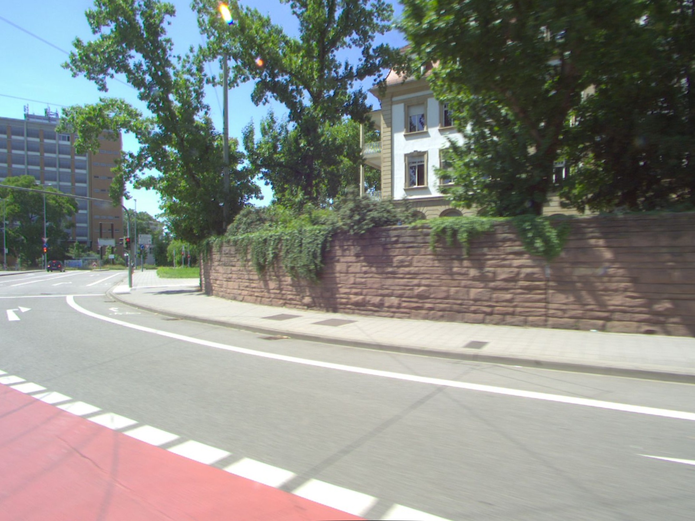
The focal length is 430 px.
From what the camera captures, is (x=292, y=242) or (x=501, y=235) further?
(x=292, y=242)

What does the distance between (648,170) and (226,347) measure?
11.2 meters

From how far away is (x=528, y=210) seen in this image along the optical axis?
36.9 ft

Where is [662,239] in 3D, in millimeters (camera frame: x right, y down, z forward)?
(6294, -414, 8229)

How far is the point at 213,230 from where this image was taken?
930 inches

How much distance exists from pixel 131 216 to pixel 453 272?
24673 millimetres

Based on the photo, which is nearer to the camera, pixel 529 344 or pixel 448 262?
pixel 529 344

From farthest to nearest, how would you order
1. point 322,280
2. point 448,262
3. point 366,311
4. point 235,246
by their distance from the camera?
1. point 235,246
2. point 322,280
3. point 366,311
4. point 448,262

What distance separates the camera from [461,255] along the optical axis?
1035cm

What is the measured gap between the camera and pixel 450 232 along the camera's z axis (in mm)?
10401

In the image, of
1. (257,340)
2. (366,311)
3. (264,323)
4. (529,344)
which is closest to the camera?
(529,344)

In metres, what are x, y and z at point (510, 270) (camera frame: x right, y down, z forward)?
(3.78, 0.22, 9.74)

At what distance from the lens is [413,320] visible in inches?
433

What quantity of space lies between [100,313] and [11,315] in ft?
7.70

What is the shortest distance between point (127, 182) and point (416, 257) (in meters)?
18.3

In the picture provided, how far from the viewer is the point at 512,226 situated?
31.9 ft

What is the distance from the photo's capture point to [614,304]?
8651 mm

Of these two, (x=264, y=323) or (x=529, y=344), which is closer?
(x=529, y=344)

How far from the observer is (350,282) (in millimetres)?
12383

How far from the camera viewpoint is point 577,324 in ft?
29.6

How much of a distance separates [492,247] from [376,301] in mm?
3486

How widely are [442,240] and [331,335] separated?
3.64m

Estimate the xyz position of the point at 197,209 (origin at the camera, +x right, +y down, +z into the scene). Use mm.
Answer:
(-7883, -2594, 22982)
